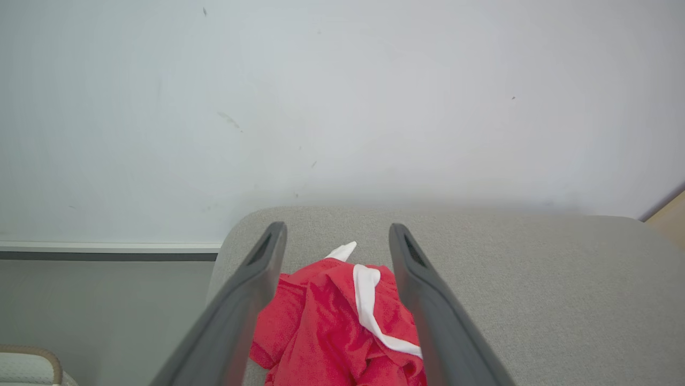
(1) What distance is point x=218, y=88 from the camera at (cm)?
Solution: 41.9
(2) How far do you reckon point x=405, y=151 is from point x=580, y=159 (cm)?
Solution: 39.4
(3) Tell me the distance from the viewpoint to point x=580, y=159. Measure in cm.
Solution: 55.1
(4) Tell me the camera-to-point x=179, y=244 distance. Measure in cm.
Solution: 68.0
